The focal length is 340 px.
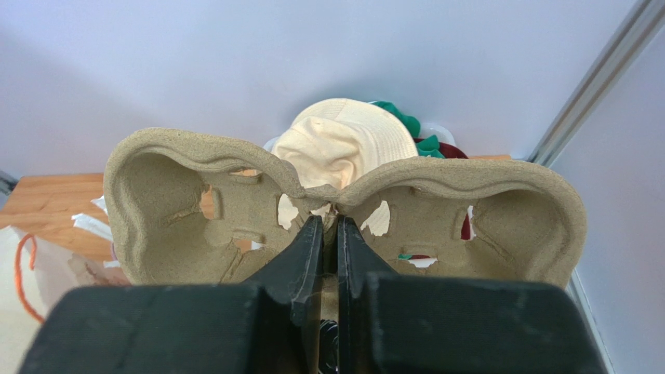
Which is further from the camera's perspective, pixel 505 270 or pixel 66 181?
pixel 66 181

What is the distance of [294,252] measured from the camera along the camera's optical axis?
0.10 m

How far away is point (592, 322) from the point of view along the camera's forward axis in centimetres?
56.4

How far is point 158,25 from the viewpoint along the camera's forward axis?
1.500 ft

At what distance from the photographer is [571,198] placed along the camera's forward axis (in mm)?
128

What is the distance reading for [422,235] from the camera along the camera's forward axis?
0.18 m

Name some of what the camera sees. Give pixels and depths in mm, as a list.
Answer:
- pulp carrier [172, 202]: 181 mm

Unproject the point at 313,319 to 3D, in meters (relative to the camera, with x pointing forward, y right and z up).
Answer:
(0.081, -0.004, -0.032)

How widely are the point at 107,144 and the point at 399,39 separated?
0.60m

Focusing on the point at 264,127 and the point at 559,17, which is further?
the point at 264,127

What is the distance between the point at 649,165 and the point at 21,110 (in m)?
1.00

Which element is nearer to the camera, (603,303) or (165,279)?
(165,279)

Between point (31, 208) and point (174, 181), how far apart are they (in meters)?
0.80

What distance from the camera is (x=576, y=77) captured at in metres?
0.52

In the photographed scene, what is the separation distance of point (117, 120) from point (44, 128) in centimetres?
15.4

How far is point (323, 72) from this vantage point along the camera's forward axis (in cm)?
52.3

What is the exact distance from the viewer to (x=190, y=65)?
20.21 inches

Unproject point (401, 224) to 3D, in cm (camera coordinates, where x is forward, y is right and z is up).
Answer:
(17.8, 3.9, -2.0)
